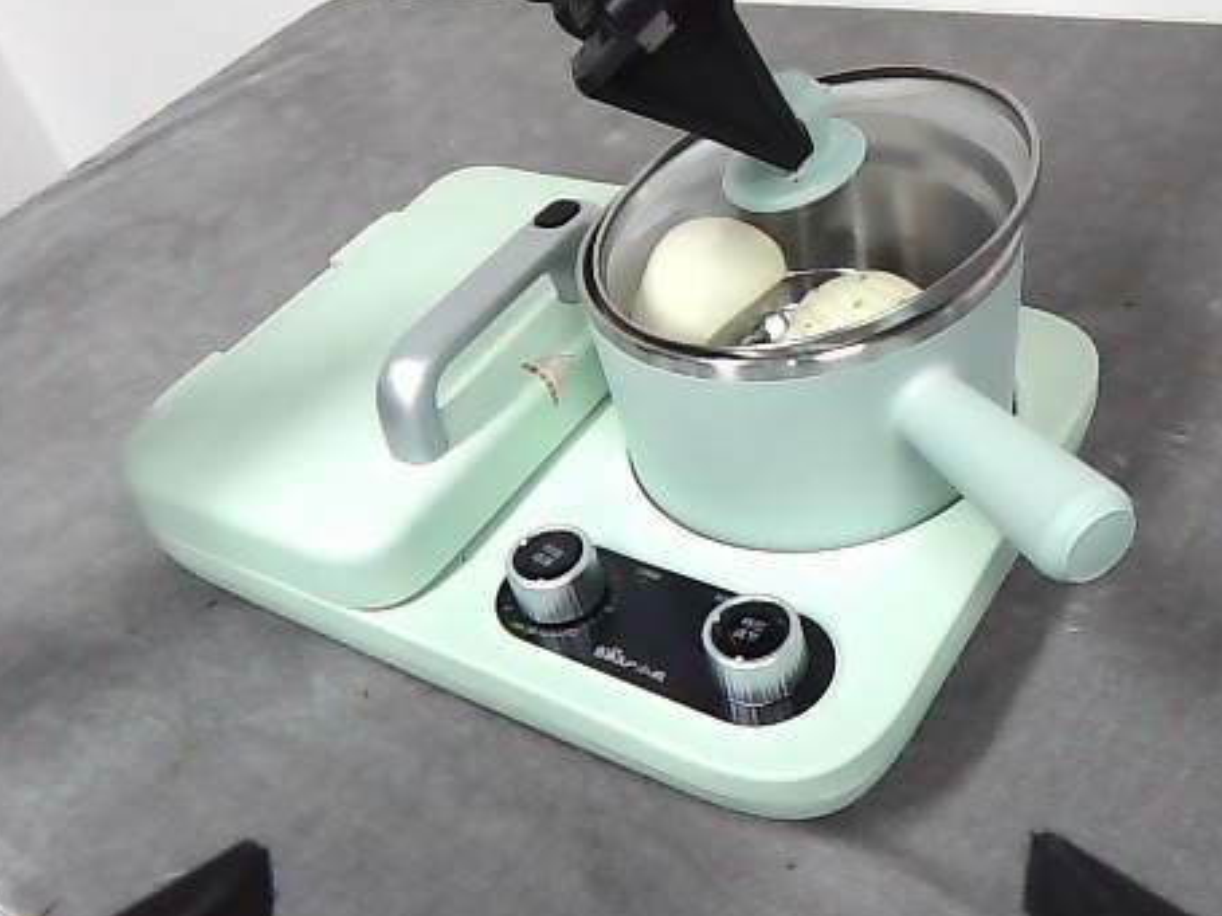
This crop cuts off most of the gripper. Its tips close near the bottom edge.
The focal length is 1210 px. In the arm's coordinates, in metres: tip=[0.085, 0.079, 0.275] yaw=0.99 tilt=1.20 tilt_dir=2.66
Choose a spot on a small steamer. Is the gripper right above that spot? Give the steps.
Small steamer: pixel (801, 444)
Where the gripper would land: below the image
Error right in the image ≈ 0.018 m
Error up in the image ≈ 0.256 m
Image right, in the arm's axes = (cos(yaw), sin(yaw)) = (cos(0.99), sin(0.99)) = (0.549, 0.836)
Image up, in the arm's axes = (-sin(yaw), cos(yaw)) = (-0.836, 0.549)
Move = error right · image right + error up · image up = 0.018 · (0.549, 0.836) + 0.256 · (-0.836, 0.549) = (-0.204, 0.156) m
Goal = tip + move = (0.085, 0.079) + (-0.204, 0.156) = (-0.119, 0.235) m
Length of the move = √((-0.204)² + 0.156²) = 0.257 m
Lined up (within 0.02 m)? 0.257 ≥ 0.02, so no
